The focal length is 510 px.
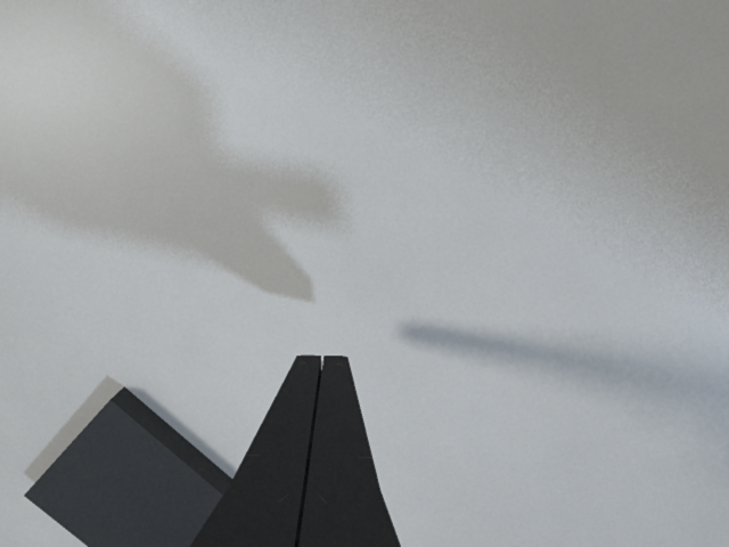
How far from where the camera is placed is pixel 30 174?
14.3cm

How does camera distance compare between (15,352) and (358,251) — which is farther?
(15,352)

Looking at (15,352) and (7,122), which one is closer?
(7,122)

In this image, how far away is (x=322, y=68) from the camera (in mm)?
113

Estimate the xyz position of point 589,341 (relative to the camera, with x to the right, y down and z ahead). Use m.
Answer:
(0.055, 0.016, 0.125)

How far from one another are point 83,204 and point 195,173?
0.123 feet

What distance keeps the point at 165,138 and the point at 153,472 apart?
0.11 m

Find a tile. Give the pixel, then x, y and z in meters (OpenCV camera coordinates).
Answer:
[130,481], at (-0.081, 0.072, 0.177)

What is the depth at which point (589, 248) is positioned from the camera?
11.6cm

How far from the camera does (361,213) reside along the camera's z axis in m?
0.12

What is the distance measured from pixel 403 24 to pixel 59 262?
4.72 inches

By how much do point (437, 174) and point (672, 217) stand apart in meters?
0.05

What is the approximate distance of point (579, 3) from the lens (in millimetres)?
97

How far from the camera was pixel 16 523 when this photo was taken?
21.8 centimetres

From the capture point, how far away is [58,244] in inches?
5.93

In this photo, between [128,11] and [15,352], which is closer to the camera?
[128,11]

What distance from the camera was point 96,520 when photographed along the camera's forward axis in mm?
191

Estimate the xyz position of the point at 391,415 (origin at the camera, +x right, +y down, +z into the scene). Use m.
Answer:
(0.008, 0.041, 0.148)
